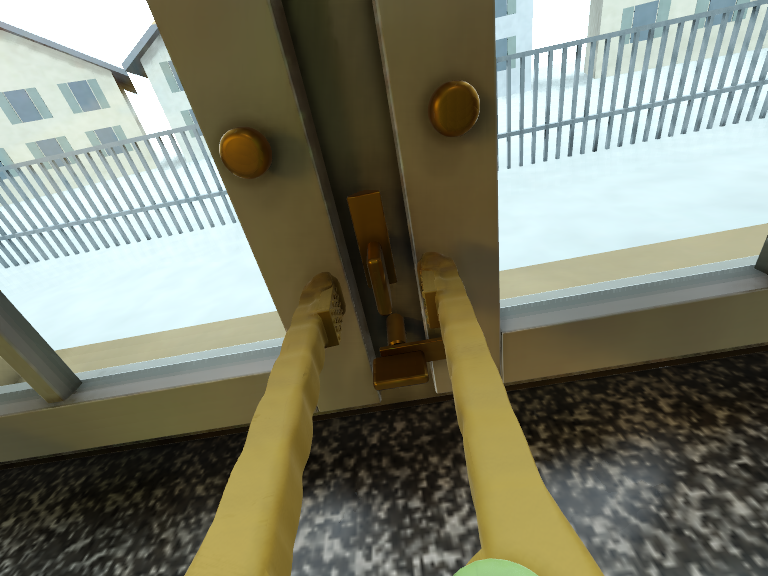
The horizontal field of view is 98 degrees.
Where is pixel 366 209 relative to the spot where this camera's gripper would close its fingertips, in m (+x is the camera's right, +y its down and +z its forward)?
(-0.008, -0.041, 0.005)

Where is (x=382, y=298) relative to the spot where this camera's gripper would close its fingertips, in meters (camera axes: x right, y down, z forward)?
(0.001, 0.006, 0.004)

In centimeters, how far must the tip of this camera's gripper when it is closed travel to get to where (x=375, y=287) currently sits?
0.3

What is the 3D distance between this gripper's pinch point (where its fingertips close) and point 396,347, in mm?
68

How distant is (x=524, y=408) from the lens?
0.961 ft

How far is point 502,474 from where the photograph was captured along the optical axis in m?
0.061

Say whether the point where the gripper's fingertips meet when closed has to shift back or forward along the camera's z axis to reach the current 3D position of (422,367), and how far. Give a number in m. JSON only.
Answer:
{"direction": "forward", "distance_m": 0.040}

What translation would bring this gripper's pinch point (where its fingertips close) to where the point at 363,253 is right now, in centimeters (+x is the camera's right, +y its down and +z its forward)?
(-1.0, -1.9, 1.8)

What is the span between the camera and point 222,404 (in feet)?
0.867

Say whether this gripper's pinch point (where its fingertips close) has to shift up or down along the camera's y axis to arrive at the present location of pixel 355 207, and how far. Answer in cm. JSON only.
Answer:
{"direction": "up", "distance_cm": 4.2}

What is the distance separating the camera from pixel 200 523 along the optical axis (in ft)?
0.852

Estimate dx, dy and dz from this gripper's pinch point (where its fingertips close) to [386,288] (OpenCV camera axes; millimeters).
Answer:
(3, 1, 2)

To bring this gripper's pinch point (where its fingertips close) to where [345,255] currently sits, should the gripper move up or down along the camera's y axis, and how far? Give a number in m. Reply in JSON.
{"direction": "up", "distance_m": 0.021}

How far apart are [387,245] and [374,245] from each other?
0.011 meters

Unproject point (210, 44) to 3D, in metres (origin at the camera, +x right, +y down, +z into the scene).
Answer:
(-0.078, -0.109, 0.150)

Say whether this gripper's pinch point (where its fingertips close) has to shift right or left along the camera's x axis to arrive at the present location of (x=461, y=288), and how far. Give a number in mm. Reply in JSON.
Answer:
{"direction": "right", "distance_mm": 33}

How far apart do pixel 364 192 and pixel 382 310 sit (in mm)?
64

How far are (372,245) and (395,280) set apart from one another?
0.030 m

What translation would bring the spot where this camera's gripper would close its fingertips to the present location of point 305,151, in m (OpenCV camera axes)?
(-0.039, -0.070, 0.000)

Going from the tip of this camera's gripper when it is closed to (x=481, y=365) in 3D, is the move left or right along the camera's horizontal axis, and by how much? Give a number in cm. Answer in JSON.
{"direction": "right", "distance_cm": 2.8}
